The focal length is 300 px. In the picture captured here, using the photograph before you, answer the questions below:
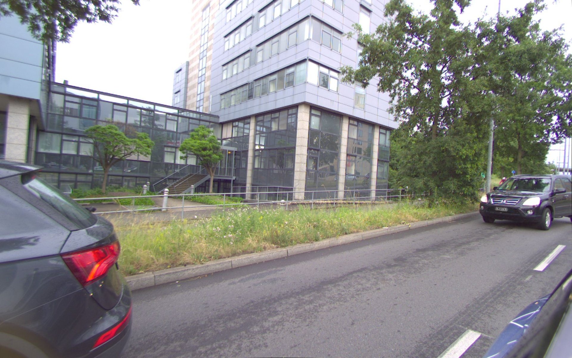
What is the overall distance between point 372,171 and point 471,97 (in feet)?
62.2

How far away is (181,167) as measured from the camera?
107ft

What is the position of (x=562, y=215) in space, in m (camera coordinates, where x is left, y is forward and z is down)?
(-9.63, 10.18, 1.34)

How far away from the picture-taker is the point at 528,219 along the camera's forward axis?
9.07 metres

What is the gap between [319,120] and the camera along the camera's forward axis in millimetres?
25249

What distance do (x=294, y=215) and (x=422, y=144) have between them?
7028 mm

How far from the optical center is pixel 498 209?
9.56 meters

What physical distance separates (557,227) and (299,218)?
26.5 feet

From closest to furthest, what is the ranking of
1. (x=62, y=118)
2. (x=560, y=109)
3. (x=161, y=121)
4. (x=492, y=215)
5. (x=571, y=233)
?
1. (x=571, y=233)
2. (x=492, y=215)
3. (x=560, y=109)
4. (x=62, y=118)
5. (x=161, y=121)

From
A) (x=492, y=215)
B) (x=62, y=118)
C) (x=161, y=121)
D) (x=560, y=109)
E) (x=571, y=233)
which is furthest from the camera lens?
(x=161, y=121)

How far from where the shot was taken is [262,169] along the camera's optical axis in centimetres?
2856

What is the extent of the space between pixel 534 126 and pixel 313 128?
51.9 feet

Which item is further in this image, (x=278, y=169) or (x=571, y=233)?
(x=278, y=169)

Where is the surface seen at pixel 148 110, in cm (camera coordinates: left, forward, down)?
(1374, 3043, -646)

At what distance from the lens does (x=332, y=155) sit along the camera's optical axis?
26503 millimetres

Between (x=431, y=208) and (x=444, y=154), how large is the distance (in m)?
3.11

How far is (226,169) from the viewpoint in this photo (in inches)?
1244

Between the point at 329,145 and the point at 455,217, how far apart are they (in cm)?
1598

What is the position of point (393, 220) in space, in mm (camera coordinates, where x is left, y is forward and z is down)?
(-3348, 8931, 1292)

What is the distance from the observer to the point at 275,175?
26.9 m

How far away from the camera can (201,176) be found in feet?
99.5

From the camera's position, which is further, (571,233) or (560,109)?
(560,109)
